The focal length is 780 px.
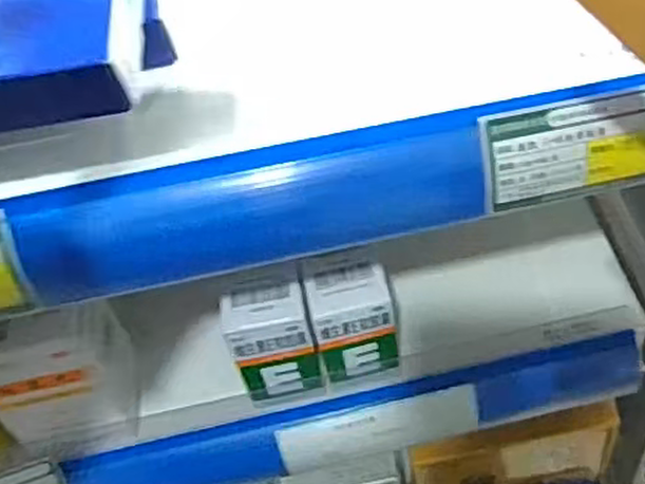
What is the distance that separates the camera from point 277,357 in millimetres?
371

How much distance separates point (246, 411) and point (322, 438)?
42 mm

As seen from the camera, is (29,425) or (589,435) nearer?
(29,425)

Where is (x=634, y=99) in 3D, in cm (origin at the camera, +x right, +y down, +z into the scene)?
(10.7, -4.9, 25.6)

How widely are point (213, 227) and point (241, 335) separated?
0.297 ft

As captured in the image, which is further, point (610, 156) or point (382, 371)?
point (382, 371)

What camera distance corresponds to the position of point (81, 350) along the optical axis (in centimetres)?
35.9

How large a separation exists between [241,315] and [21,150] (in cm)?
13.0

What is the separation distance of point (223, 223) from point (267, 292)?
0.292 feet

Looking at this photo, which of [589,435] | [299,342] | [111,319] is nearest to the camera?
[299,342]

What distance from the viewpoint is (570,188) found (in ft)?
0.897

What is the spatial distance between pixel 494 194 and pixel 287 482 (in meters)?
0.306

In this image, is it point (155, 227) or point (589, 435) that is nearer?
point (155, 227)

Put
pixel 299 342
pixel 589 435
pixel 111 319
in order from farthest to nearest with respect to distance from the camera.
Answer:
1. pixel 589 435
2. pixel 111 319
3. pixel 299 342

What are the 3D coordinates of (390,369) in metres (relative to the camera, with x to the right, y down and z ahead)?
(0.035, 0.066, 0.405)

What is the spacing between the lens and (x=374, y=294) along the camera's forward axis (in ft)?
1.180

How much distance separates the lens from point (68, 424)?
0.379 meters

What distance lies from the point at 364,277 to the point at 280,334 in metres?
0.047

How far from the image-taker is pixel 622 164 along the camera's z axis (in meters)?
0.269

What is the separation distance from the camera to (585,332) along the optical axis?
39.7 centimetres

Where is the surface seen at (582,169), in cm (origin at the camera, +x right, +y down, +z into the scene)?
(9.3, -2.6, 26.9)

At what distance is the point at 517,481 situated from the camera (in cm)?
54.2

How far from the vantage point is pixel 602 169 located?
0.887 feet
